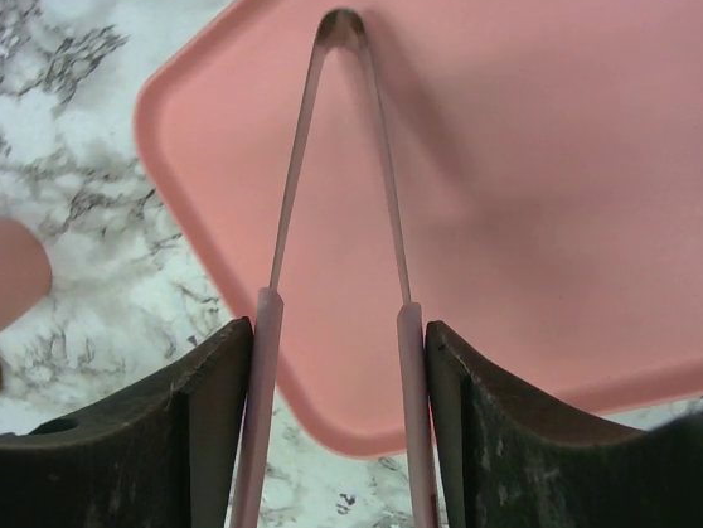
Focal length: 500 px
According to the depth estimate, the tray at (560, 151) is 185 mm from the camera.
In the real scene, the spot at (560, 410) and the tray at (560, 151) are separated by 133 mm, point to point.
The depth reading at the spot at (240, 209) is 253 mm.
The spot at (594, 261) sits 194 mm from the camera.
